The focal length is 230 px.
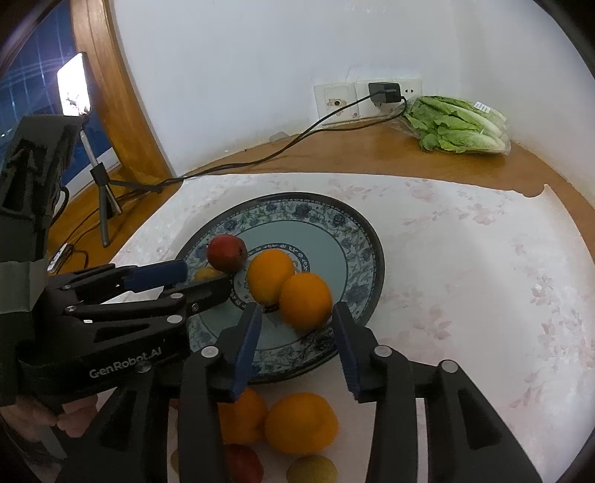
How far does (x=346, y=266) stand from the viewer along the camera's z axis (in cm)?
16.4

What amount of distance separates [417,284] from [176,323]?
149 millimetres

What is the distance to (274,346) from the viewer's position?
0.13m

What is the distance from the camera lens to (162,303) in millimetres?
98

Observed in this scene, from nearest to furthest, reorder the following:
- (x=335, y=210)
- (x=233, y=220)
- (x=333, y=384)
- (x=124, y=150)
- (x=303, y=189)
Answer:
1. (x=333, y=384)
2. (x=335, y=210)
3. (x=233, y=220)
4. (x=303, y=189)
5. (x=124, y=150)

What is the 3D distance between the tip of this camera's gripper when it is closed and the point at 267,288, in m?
0.03

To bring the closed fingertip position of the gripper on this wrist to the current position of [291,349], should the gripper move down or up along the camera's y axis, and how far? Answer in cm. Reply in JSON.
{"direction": "down", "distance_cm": 2.3}

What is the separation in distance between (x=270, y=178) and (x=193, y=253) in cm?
15.8

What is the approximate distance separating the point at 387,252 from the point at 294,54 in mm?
407

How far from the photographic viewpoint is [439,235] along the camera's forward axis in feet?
0.56

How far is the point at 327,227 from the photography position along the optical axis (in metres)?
0.20

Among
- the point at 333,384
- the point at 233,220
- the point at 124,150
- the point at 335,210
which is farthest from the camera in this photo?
the point at 124,150

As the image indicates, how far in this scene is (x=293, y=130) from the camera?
426 millimetres

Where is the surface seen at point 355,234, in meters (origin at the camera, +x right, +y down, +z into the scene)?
(0.045, -0.012, 0.175)

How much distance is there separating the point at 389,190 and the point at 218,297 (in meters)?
0.20

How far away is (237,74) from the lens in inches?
12.76

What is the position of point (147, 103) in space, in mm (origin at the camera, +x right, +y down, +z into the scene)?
(-290, -281, 301)

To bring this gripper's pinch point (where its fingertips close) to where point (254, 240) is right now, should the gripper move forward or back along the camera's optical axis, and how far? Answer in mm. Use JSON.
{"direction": "forward", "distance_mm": 78}

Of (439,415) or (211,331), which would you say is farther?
(211,331)

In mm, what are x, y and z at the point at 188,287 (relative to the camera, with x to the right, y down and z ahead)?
(-65, 23, 124)

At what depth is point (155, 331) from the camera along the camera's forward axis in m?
0.07

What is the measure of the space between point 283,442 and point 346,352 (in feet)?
0.18

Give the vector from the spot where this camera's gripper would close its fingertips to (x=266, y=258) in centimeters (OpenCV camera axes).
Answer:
(-2.2, -3.1, 1.9)

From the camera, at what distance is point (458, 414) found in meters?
0.04

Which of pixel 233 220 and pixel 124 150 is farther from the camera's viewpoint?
pixel 124 150

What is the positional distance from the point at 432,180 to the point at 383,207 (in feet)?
0.30

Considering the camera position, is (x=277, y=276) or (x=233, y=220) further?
(x=233, y=220)
